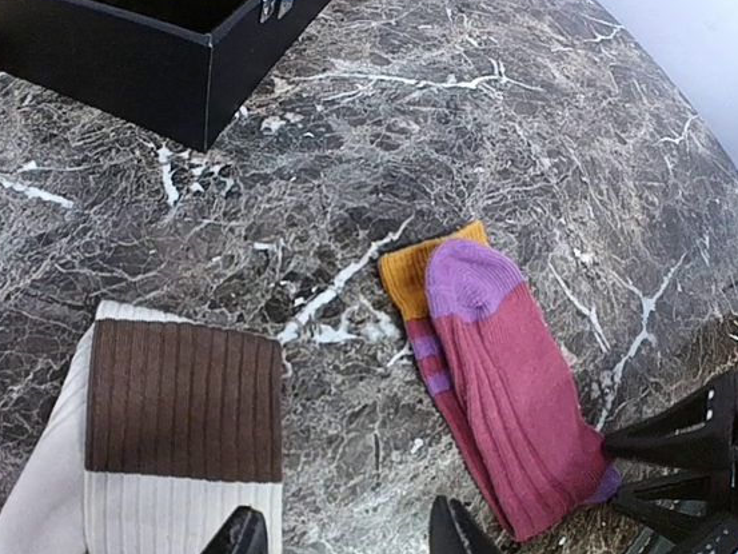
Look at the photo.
which is nearer, the point at 320,135 or the point at 90,14 The point at 90,14.
What's the spatial distance between the point at 212,130 and the point at 126,220? 6.7 centimeters.
Which is at less depth: the point at 212,130 or the point at 661,4? The point at 212,130.
How far does the camera sit from the point at 593,541? 21.1 centimeters.
distance from camera to the point at 286,330? 20.9 centimeters.
